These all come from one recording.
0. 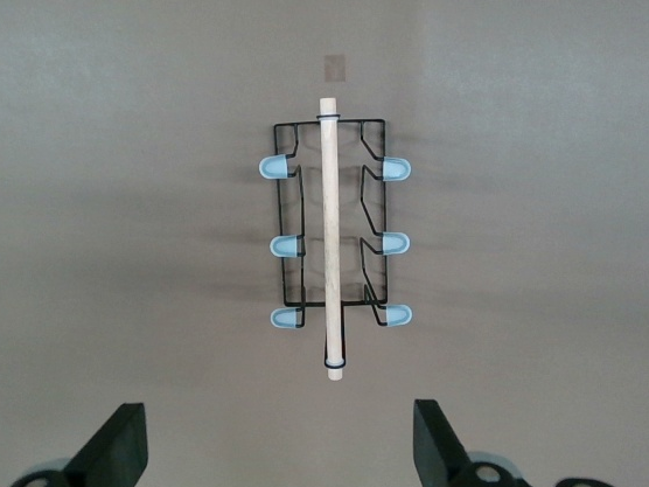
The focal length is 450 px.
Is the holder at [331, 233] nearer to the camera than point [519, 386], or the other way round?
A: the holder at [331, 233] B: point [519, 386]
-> A
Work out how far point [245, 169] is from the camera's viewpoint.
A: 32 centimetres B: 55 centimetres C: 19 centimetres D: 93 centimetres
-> B
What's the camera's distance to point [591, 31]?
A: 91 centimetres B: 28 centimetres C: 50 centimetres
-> C
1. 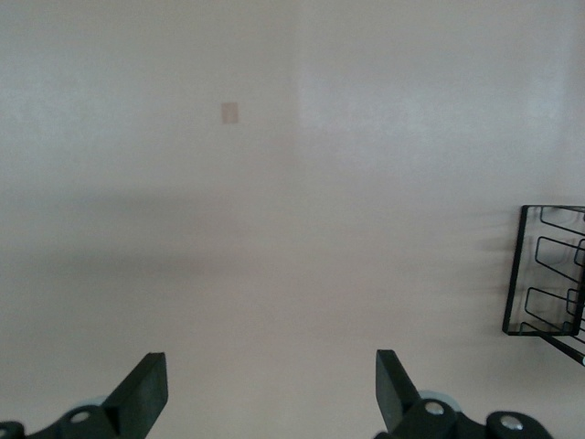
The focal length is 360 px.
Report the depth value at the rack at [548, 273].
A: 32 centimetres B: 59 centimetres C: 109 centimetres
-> B
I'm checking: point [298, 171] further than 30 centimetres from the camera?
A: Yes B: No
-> A
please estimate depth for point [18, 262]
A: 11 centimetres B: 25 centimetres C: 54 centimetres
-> C
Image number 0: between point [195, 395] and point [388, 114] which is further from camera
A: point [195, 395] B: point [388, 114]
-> A
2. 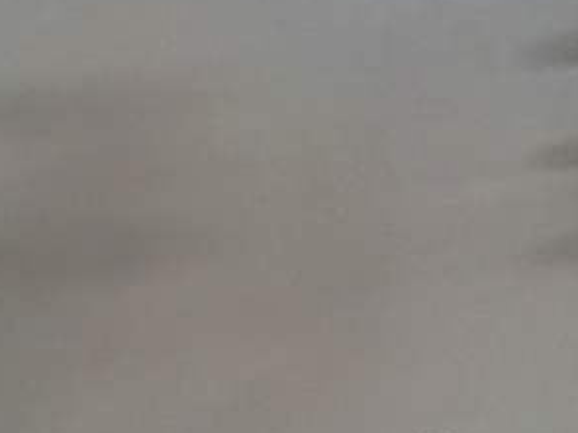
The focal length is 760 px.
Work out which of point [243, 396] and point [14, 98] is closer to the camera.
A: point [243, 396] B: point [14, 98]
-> B
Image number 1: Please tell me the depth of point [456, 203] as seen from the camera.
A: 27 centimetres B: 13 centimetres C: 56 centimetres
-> C
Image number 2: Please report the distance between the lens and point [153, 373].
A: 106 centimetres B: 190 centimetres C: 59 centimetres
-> C
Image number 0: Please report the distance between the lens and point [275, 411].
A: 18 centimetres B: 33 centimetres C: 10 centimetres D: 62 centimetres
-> D
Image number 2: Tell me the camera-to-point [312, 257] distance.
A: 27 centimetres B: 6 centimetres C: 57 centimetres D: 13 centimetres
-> C
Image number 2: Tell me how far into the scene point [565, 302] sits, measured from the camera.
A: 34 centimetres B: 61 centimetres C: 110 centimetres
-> B
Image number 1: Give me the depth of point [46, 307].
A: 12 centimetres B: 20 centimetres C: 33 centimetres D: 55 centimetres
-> D
